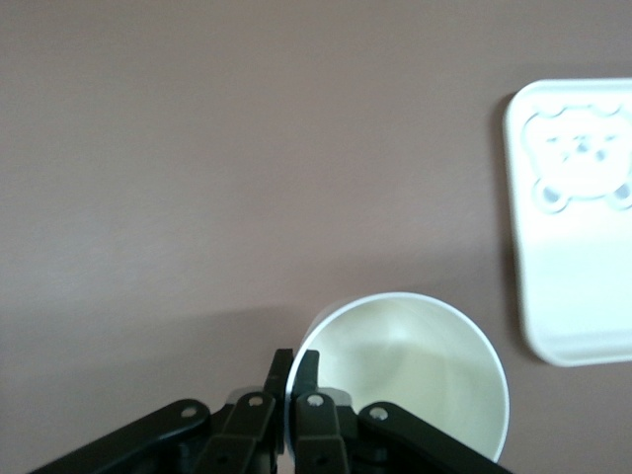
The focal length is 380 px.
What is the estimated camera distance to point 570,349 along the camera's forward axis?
294 mm

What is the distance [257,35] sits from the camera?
29.6cm

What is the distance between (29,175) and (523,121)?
0.379m

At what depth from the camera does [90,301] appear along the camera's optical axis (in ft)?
0.893

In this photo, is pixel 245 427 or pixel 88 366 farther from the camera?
pixel 88 366

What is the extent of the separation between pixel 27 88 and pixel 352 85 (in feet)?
0.791

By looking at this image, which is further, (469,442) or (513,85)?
(513,85)

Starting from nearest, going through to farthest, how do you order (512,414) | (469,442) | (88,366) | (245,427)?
1. (245,427)
2. (469,442)
3. (88,366)
4. (512,414)

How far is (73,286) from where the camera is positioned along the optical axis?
0.272 m

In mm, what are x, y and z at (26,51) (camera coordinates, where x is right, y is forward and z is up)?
(-216, 280, 139)

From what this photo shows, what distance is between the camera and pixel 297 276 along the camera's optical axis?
0.286m

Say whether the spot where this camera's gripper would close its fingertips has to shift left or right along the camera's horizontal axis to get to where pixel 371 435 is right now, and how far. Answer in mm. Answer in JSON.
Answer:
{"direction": "right", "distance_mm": 25}

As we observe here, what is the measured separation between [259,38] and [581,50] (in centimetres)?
26.8

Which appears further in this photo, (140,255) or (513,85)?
(513,85)

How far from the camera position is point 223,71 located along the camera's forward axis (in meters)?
0.292

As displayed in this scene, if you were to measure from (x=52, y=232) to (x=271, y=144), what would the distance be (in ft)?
0.558

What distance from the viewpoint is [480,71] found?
310 mm

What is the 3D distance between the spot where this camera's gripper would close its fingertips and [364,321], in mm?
59

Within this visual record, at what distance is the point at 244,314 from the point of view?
0.281 m

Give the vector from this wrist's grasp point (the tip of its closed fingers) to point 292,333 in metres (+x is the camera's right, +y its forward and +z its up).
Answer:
(-0.009, 0.118, -0.006)

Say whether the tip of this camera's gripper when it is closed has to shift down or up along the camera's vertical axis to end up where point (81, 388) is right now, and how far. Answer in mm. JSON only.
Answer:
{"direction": "down", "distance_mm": 42}

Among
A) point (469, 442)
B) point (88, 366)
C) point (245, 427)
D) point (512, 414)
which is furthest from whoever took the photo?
point (512, 414)

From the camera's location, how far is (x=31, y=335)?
26.7cm

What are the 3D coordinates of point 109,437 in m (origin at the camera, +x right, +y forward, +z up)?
(-0.056, 0.102, -0.053)

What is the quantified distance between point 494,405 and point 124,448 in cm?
13.7

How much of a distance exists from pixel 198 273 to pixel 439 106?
228mm

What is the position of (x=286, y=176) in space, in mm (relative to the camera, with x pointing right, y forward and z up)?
(-24, 290, 49)
